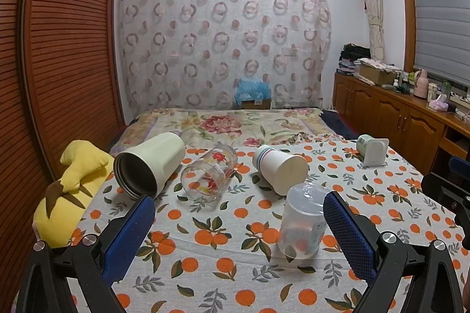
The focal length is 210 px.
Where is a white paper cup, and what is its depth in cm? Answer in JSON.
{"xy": [281, 168], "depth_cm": 30.8}
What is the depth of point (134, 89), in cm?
210.2
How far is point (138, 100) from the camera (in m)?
2.155
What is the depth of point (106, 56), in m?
1.026
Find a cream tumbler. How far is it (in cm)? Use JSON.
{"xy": [150, 165], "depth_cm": 28.4}
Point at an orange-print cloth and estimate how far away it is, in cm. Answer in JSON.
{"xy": [227, 278], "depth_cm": 19.7}
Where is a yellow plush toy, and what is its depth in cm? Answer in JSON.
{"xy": [71, 194], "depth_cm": 40.5}
